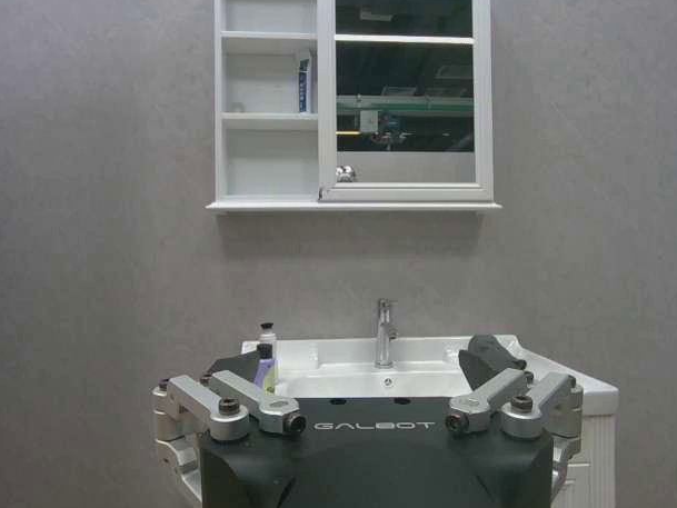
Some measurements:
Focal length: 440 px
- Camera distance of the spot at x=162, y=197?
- Its depth is about 1196 mm.
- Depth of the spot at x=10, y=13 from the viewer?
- Approximately 1167 mm.
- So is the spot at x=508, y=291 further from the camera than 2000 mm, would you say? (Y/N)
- N
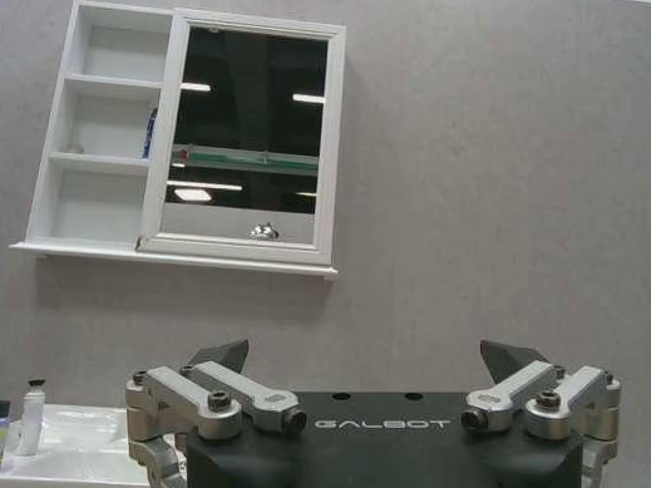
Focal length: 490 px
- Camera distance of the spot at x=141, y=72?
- Its depth is about 1349 mm.
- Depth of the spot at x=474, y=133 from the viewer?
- Approximately 1344 mm.
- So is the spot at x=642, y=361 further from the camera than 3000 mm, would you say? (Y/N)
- N
